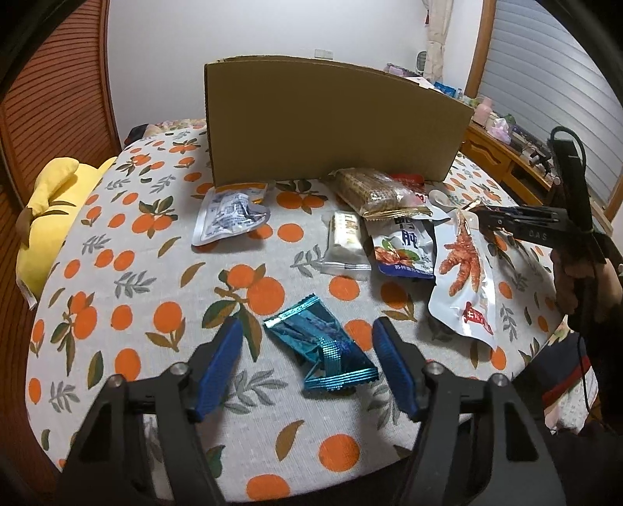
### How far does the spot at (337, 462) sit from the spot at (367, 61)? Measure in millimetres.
2542 mm.

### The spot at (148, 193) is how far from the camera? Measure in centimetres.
20.8 cm.

